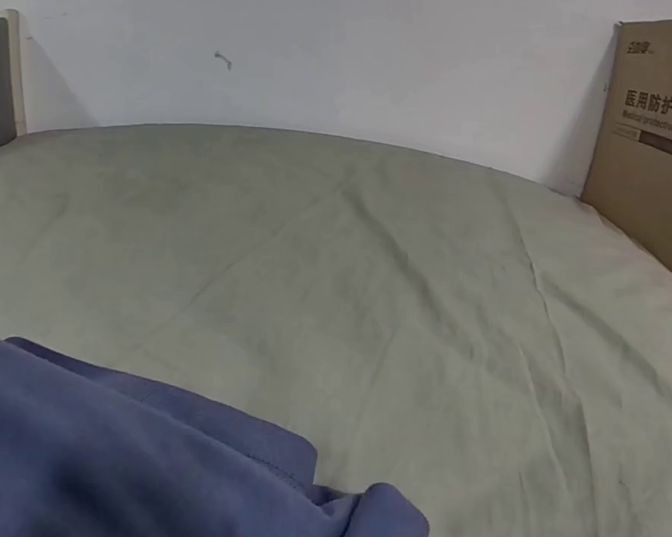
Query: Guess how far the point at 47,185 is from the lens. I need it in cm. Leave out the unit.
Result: 46
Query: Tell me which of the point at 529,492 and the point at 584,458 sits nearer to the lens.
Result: point at 529,492
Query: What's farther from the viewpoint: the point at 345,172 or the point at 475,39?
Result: point at 475,39
